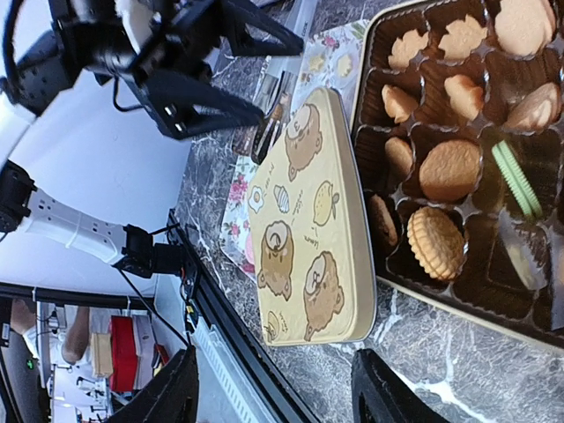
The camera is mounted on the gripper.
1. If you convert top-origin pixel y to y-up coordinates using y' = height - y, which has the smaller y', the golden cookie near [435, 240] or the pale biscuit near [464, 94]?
The golden cookie.
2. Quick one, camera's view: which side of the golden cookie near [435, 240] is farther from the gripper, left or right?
Right.
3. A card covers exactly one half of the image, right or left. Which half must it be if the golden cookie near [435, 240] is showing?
Left.
